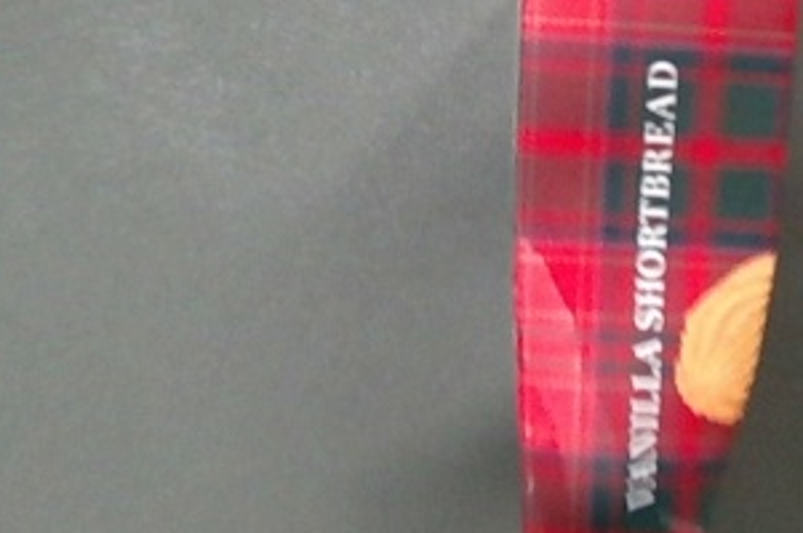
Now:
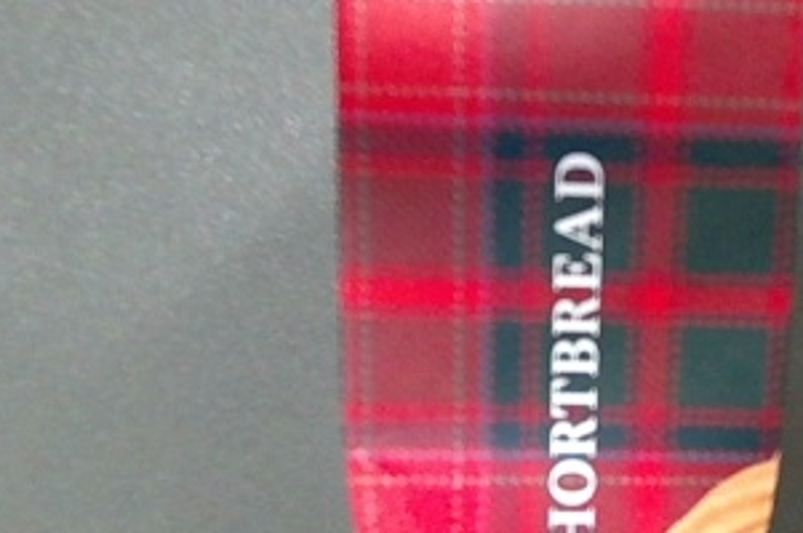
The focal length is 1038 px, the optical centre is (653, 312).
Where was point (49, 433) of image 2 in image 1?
[242, 290]
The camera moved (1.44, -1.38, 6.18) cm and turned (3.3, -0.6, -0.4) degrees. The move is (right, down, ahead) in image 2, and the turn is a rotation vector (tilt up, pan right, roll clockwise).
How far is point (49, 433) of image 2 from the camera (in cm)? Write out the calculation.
Match in image 1: (242, 290)
Lens distortion: small
Corrected for the turn = (242, 290) rotated by (-3.3, 0.6, 0.4) degrees = (254, 347)
Parallax in x = 254 - 49 = 205 px
Pixels from centre = 254 - 653 = -399 px
Depth = (focal length * move right - pixels from centre * move ahead) / parallax = (1038 * 1.44 - (-399) * 6.18) / 205 = (1494.72 - (-2465.82)) / 205 = 3960.54 / 205 = 19.3 cm
